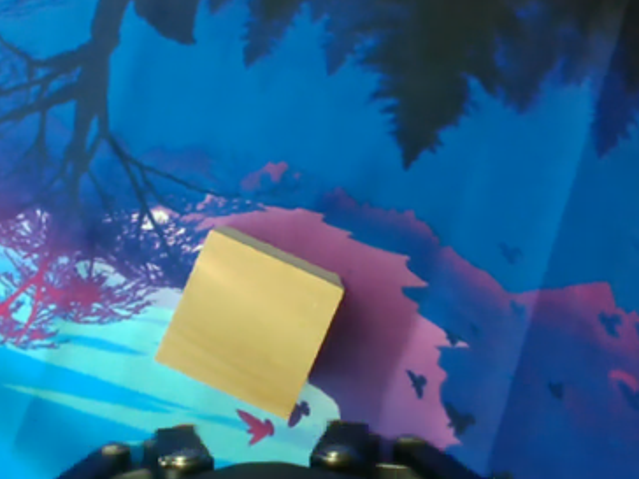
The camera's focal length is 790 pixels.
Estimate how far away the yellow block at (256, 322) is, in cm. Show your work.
Actual size ~ 5.9 cm
Opposite edges: (184, 291), (318, 350)
Size in pixels = sqrt((318 - 184)**2 + (350 - 291)**2) = 146 px
Distance from the camera = focal length * actual size / size in pixels = 790 * 5.9 / 146 = 31.9 cm
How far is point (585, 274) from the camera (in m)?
0.371
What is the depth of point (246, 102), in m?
0.376
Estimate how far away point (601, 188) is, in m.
0.370
